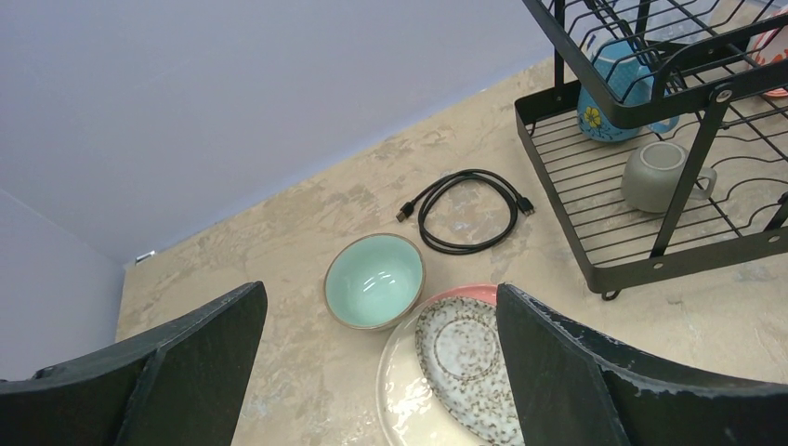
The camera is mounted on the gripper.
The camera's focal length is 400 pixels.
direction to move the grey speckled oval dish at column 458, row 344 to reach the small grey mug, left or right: right
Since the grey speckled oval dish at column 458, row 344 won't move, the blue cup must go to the left in the image to meet it.
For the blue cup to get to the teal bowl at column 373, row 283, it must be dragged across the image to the left.
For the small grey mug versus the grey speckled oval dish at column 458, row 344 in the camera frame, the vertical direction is up.
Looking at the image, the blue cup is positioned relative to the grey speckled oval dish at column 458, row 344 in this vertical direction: up.
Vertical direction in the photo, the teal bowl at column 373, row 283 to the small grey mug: up.
